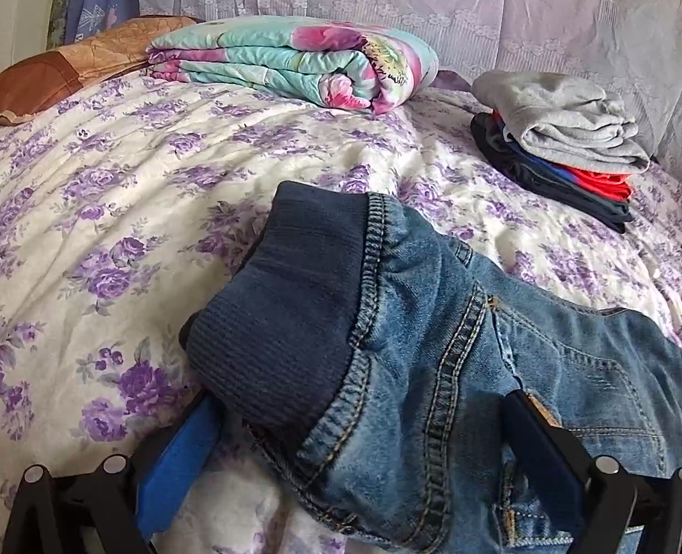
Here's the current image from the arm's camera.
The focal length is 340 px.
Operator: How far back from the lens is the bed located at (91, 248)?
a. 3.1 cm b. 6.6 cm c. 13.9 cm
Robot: c
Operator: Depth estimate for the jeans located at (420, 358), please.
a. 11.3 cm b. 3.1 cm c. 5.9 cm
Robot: a
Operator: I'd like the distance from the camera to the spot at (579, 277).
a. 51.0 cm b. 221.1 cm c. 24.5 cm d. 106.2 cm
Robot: c
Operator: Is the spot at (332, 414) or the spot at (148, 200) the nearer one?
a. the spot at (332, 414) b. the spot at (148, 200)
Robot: a
